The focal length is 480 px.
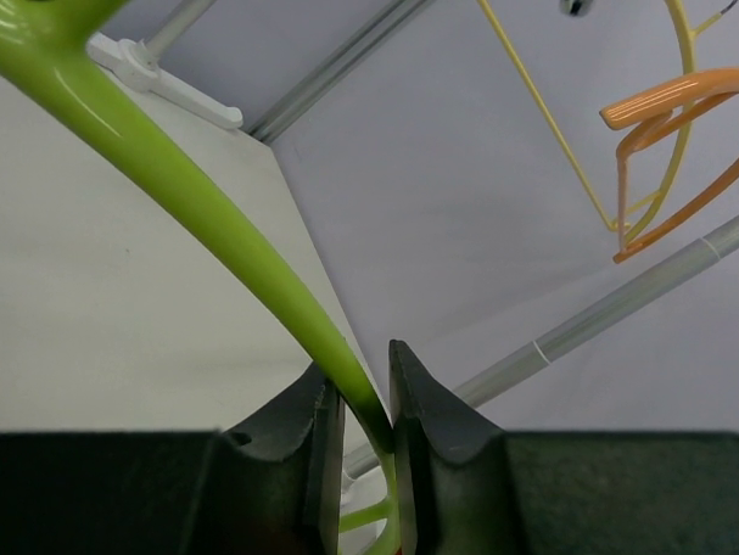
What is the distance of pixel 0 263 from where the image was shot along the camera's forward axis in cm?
32.8

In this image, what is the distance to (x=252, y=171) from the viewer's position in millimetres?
747

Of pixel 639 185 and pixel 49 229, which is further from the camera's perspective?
pixel 639 185

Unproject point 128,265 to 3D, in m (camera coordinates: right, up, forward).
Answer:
(-0.215, 0.010, 0.424)

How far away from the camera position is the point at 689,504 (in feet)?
0.10

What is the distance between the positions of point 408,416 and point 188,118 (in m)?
0.68

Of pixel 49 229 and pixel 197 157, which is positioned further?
pixel 197 157

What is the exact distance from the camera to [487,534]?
0.04 meters

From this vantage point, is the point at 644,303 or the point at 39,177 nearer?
the point at 644,303

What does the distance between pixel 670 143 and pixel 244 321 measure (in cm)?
53.8

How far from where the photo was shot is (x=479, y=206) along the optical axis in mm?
666

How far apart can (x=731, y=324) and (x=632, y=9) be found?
0.41m

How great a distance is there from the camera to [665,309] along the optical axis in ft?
1.78

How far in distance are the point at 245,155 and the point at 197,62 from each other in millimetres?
146

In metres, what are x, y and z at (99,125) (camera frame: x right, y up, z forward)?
(-0.035, 0.019, 0.061)

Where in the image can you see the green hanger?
(203, 209)

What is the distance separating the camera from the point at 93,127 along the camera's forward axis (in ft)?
0.20

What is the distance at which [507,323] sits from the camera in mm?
624
